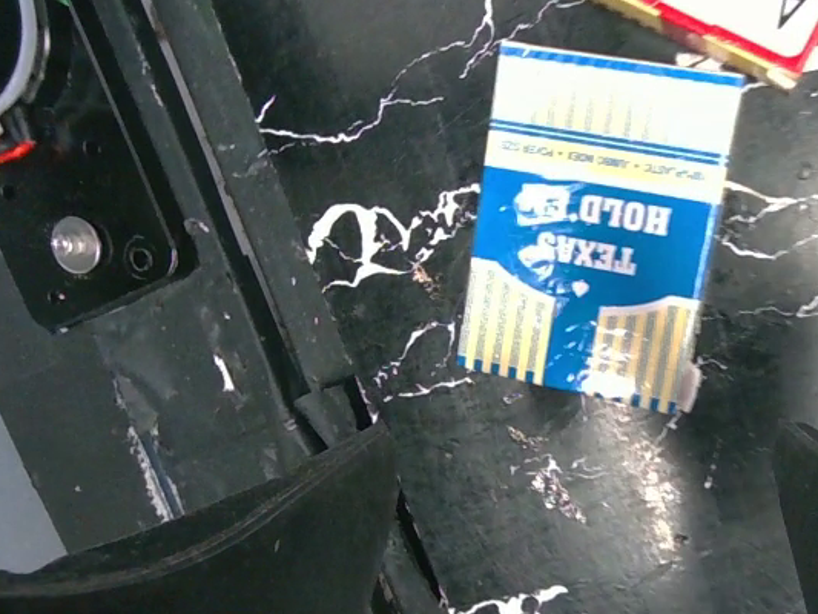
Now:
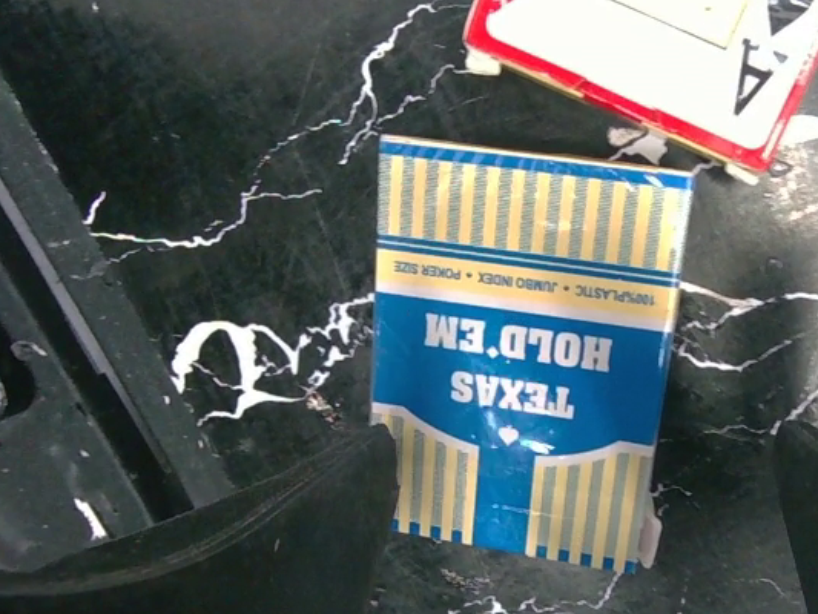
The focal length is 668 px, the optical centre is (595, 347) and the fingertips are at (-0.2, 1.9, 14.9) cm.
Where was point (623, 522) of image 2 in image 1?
[669, 367]
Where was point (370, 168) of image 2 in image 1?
[485, 77]
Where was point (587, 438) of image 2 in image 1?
[644, 292]
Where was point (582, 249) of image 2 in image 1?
[651, 133]
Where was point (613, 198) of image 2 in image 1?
[679, 92]
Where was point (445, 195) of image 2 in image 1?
[548, 88]
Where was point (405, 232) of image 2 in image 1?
[513, 118]
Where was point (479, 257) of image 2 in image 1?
[569, 138]
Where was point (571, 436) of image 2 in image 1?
[631, 290]
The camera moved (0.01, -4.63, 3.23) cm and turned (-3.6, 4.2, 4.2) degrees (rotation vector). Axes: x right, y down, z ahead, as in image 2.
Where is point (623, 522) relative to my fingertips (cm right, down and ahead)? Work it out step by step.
Match in image 1: (669, 367)
Lens distortion: small
With the camera's turn undone = (669, 367) rotated by (3.6, -4.2, -4.2) degrees = (620, 321)
Disparity in y = 321 − 522 = -201 px
Pixels from centre = 321 − 347 = -26 px
Depth = (focal length × move down − pixels from centre × move ahead) ÷ disparity = (668 × (-4.63) − (-26) × 3.23) ÷ (-201) = (-3092.84 − (-83.98)) ÷ (-201) = -3008.86 ÷ (-201) = 15.0 cm
Right of the camera = (x − centre x) × depth ÷ focal length = (623 − 595) × 15.0 ÷ 668 = 0.6 cm
Down from the camera = (y − centre y) × depth ÷ focal length = (522 − 347) × 15.0 ÷ 668 = 3.9 cm
Offset = (right, down, depth) − fingertips = (0.6, 3.9, 15.0) − (-0.2, 1.9, 14.9) = (0.8, 2.0, 0.1) cm
If I closed now, would that point be between the fingertips? maybe
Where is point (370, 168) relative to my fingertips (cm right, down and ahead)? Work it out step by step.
Match in image 1: (485, 77)
Lens distortion: small
With the camera's turn undone = (485, 77) rotated by (3.6, -4.2, -4.2) degrees = (408, 33)
Disparity in y = 33 − 168 = -135 px
Pixels from centre = 33 − 347 = -314 px
Depth = (focal length × move down − pixels from centre × move ahead) ÷ disparity = (668 × (-4.63) − (-314) × 3.23) ÷ (-135) = (-3092.84 − (-1014.22)) ÷ (-135) = -2078.62 ÷ (-135) = 15.4 cm
Right of the camera = (x − centre x) × depth ÷ focal length = (370 − 595) × 15.4 ÷ 668 = -5.2 cm
Down from the camera = (y − centre y) × depth ÷ focal length = (168 − 347) × 15.4 ÷ 668 = -4.1 cm
Offset = (right, down, depth) − fingertips = (-5.2, -4.1, 15.4) − (-0.2, 1.9, 14.9) = (-5.0, -6.0, 0.5) cm
If I closed now, would that point be between the fingertips? no
